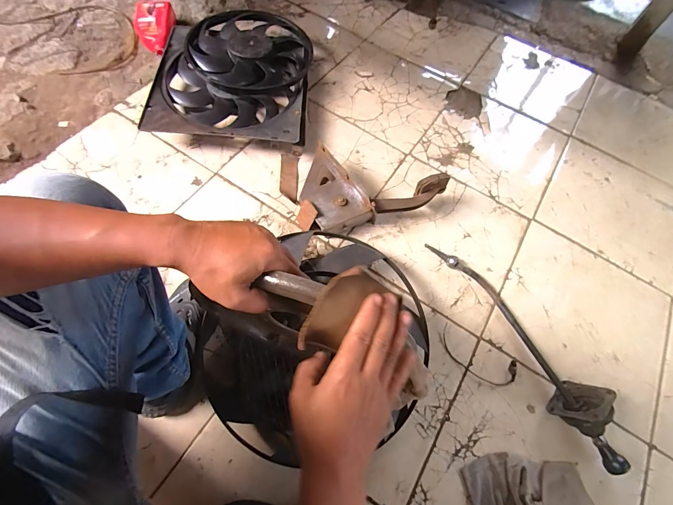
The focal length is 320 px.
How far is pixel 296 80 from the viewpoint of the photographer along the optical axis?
93.9cm

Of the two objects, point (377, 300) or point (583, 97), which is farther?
point (583, 97)

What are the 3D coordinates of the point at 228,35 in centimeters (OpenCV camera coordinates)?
(-32.3, -64.6, 95.5)

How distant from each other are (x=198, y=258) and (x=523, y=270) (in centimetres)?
80.2

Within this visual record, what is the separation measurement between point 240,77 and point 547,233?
94.6 centimetres

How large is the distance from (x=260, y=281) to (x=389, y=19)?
1.28m

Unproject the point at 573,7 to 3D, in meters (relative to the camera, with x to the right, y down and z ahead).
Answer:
(0.918, -0.945, 1.237)

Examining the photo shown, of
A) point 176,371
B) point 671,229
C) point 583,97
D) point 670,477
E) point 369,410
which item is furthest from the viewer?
point 583,97

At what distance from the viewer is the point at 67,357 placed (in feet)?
1.06

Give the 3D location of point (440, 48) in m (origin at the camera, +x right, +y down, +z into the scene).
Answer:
(0.371, -0.730, 1.147)

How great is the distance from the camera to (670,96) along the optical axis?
108.8 centimetres

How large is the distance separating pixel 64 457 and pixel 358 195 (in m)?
0.67

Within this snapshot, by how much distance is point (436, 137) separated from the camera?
99.4 centimetres

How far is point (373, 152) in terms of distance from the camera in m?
0.95

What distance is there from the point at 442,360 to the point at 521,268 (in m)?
0.33

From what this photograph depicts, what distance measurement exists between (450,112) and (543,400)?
85.5cm

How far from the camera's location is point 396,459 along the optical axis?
638mm

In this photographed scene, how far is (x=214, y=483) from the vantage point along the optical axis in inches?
22.94

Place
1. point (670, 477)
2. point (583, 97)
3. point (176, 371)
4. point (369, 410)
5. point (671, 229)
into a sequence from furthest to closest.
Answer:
point (583, 97)
point (671, 229)
point (670, 477)
point (176, 371)
point (369, 410)

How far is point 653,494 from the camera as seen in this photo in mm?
630

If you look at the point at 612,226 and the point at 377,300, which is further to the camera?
the point at 612,226

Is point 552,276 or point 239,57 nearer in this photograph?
point 552,276

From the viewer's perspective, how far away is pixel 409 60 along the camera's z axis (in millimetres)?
1131
